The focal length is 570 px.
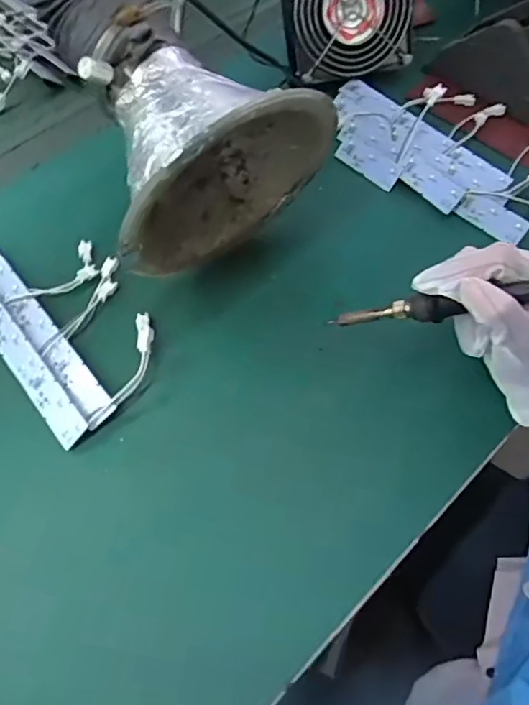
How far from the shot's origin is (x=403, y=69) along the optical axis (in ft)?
1.864

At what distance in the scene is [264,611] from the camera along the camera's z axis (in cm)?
42.1

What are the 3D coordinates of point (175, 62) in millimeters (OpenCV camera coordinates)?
(-60, -195, 374)

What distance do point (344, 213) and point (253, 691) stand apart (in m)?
0.370

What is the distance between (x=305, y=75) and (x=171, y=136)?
0.882 ft

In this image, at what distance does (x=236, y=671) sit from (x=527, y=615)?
0.255 meters

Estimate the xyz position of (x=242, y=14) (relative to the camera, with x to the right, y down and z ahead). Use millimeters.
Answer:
(-26, -400, 652)

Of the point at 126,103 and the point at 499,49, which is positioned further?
the point at 499,49

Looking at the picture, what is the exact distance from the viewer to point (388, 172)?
0.506 metres

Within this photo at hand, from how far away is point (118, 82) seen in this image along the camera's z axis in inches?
15.15

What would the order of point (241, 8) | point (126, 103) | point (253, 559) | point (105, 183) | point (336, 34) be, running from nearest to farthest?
point (126, 103), point (253, 559), point (105, 183), point (336, 34), point (241, 8)

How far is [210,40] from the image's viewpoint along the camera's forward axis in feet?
1.639

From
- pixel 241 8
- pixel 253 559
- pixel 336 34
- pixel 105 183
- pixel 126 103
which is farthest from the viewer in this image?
pixel 241 8

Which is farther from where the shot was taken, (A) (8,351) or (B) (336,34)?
(B) (336,34)

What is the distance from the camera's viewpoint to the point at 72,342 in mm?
435

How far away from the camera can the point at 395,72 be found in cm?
56.9

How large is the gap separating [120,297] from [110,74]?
0.165 metres

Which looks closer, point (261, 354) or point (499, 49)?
point (261, 354)

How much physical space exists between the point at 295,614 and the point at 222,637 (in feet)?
0.180

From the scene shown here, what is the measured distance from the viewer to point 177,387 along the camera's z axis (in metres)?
0.424

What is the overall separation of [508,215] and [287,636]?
375 mm

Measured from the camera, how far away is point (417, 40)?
0.577 meters

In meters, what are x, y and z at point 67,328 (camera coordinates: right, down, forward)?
(-0.148, -0.018, 0.432)
